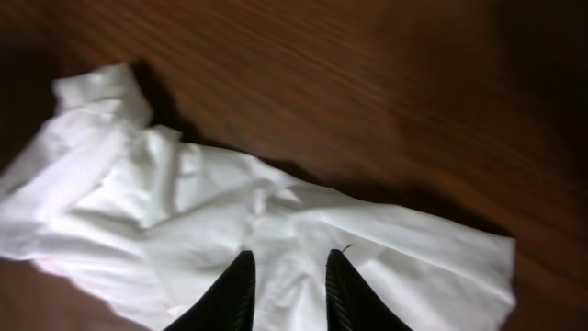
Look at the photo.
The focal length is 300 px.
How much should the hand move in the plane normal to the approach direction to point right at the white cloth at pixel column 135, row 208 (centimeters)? 13.0 cm to the left and 6.4 cm down
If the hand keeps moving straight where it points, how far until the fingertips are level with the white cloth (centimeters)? 13.5 cm
